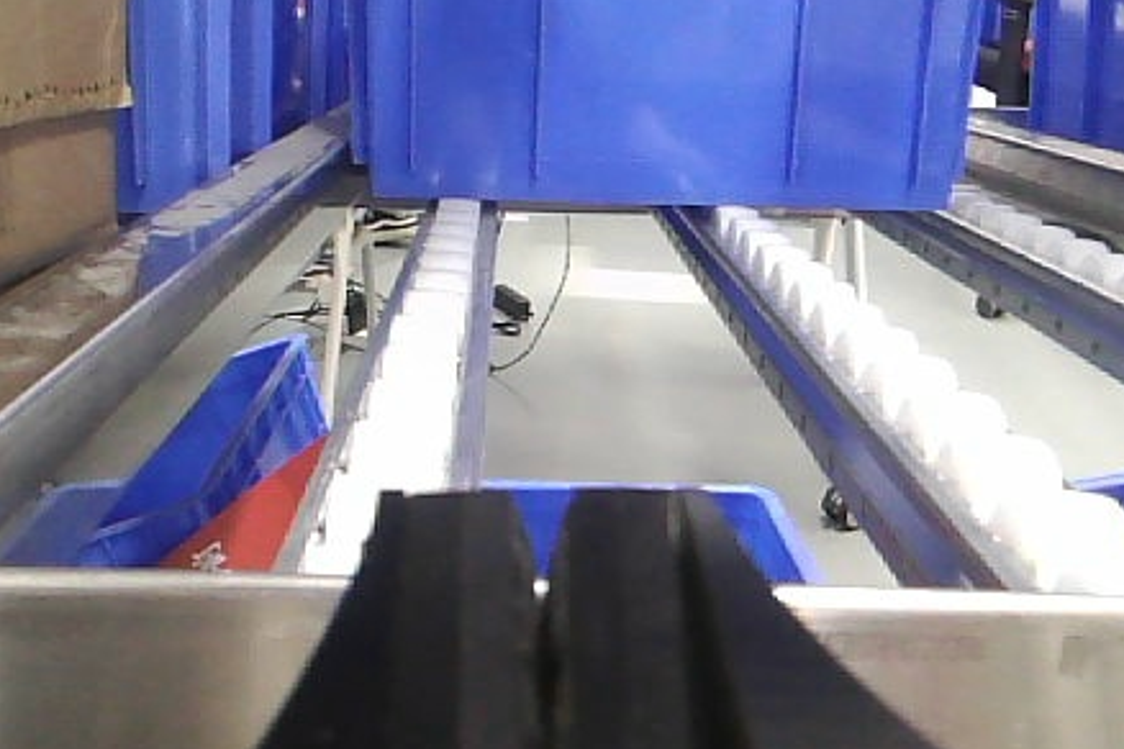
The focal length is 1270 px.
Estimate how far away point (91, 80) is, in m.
0.48
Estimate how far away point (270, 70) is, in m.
0.73
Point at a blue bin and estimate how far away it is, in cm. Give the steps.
Location: (617, 39)
Opposite edges: (351, 30), (977, 45)
Apparent size = sqrt((977 - 351)**2 + (45 - 30)**2) = 626 px
Actual size ~ 33.2 cm
Depth = focal length * actual size / apparent size = 1270 * 33.2 / 626 = 67.4 cm
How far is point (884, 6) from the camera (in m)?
0.66
